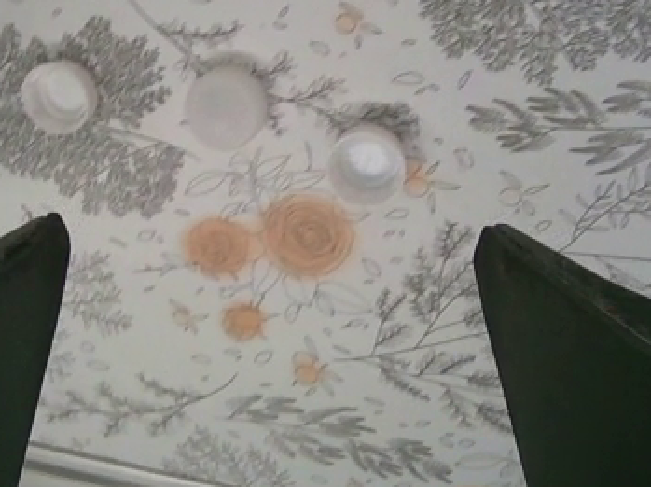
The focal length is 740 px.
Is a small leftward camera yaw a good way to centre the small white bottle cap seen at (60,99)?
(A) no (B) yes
(B) yes
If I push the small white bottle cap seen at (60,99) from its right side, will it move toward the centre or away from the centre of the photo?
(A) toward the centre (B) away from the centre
(B) away from the centre
